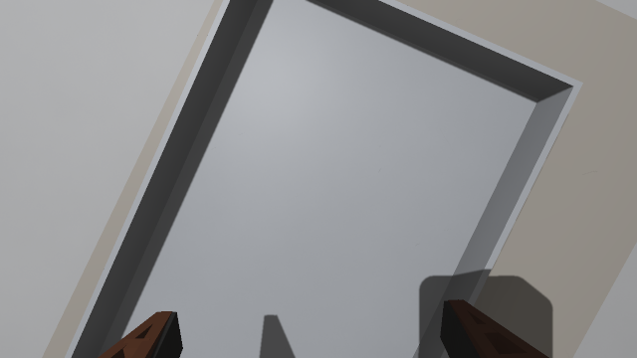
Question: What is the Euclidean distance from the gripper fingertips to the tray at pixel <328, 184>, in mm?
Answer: Approx. 85mm

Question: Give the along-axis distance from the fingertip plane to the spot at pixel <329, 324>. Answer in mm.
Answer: Approx. 60mm

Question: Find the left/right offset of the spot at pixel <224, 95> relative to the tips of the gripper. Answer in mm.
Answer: 42mm left

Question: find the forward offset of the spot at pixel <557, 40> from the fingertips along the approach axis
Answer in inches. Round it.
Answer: Approx. 4in

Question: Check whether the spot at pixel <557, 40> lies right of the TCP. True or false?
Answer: True

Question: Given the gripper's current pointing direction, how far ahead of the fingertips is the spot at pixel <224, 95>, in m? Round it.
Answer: Approx. 0.10m

